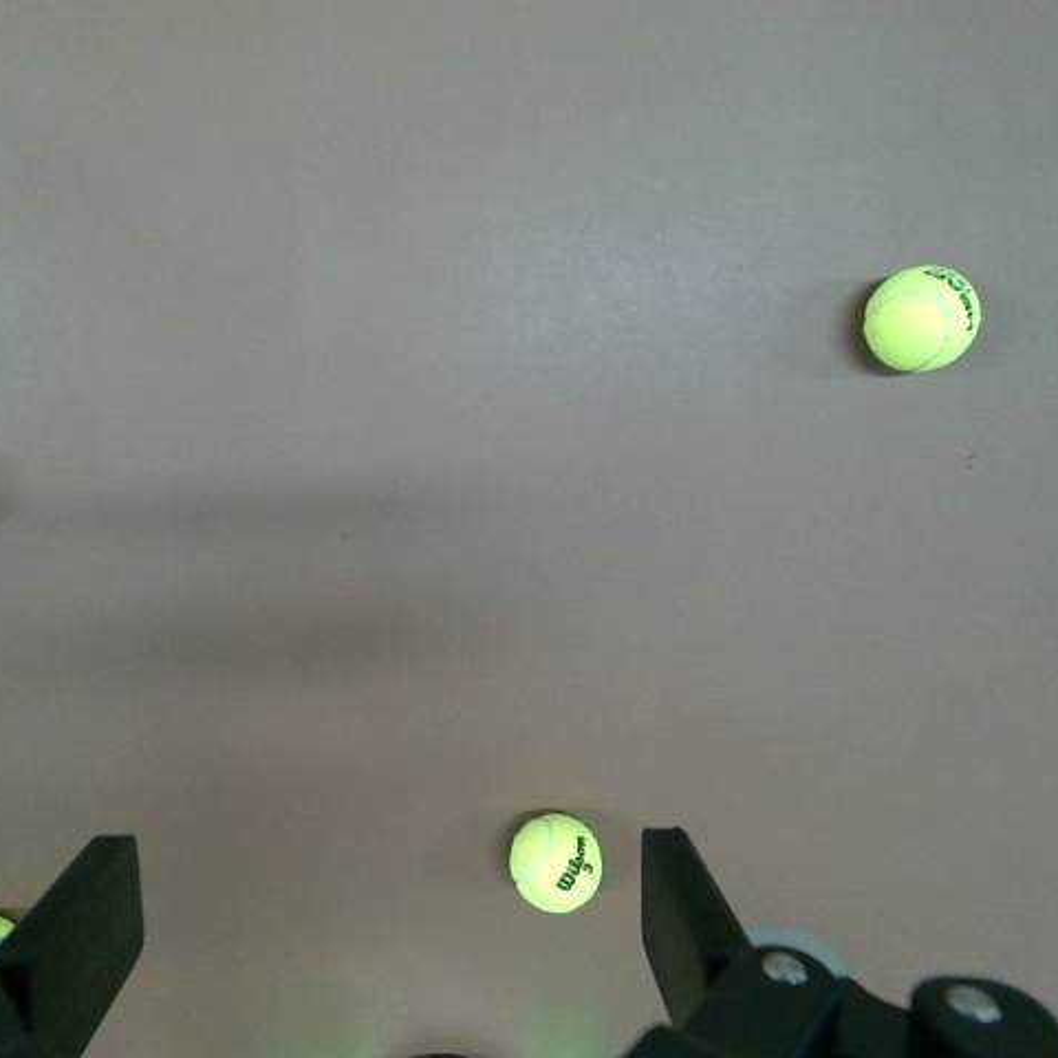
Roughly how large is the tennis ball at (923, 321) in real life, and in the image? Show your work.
Real size: about 6.5 cm
Edges: (906, 270), (938, 366)
Size in the image = sqrt((938 - 906)^2 + (366 - 270)^2) = 101 px
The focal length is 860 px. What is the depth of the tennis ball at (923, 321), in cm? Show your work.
Depth = focal length * real size / size in the image = 860 * 6.5 / 101 = 55.3 cm
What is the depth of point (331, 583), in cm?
63.8
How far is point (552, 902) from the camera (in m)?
0.614
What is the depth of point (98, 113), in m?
0.578
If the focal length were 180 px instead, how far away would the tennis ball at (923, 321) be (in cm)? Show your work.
Depth = focal length * real size / size in the image = 180 * 6.5 / 101 = 11.6 cm
